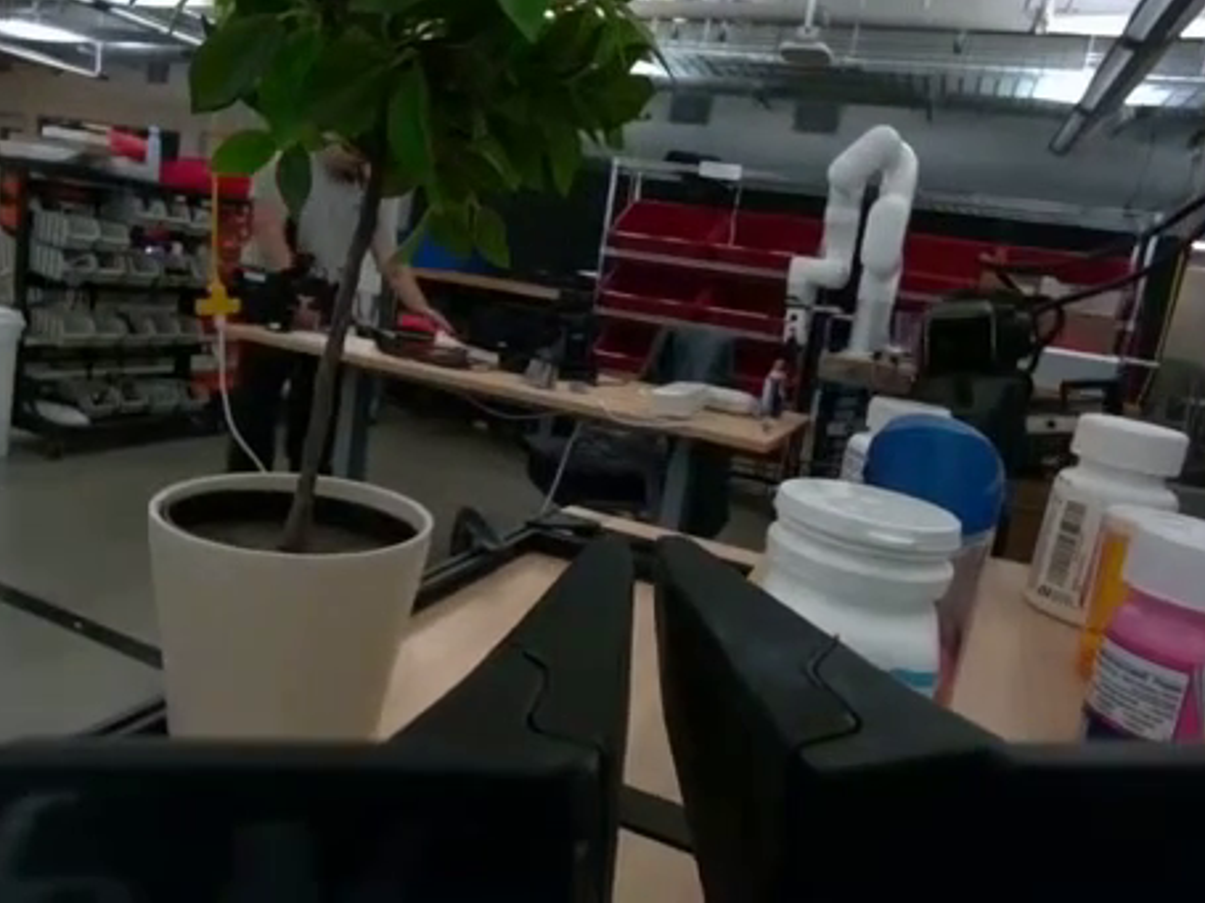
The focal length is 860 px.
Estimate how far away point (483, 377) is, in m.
2.719
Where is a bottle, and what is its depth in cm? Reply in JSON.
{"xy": [1129, 451], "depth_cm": 38.3}
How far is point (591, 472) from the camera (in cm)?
304.2
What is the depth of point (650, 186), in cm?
479.7
